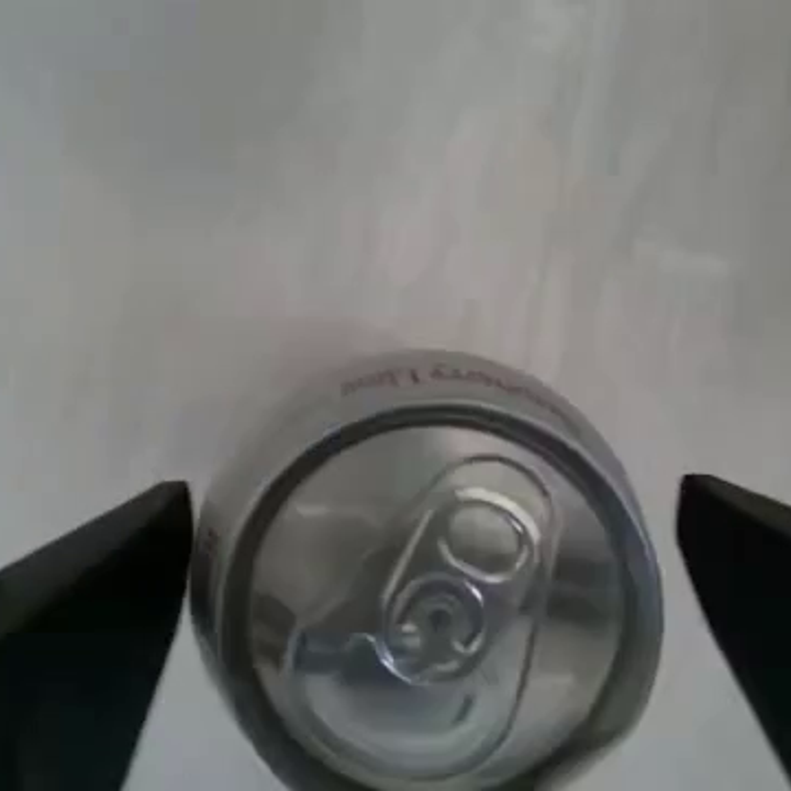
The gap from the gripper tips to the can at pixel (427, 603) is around 2 cm.
